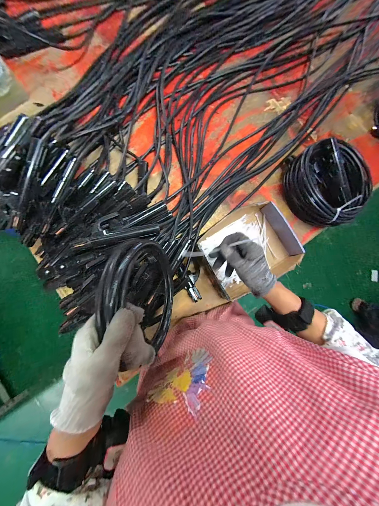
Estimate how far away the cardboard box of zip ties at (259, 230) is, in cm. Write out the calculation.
Opposite edges: (214, 272), (291, 227)
Real span: about 24.6 cm
Span in pixels = sqrt((291 - 214)^2 + (272 - 227)^2) = 89 px
Focal length: about 180 px
Distance = focal length * real span / span in pixels = 180 * 24.6 / 89 = 49.8 cm
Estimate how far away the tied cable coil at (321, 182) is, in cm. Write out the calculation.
Opposite edges: (281, 182), (372, 182)
Real span: about 26.2 cm
Span in pixels = 372 - 281 = 91 px
Distance = focal length * real span / span in pixels = 180 * 26.2 / 91 = 51.8 cm
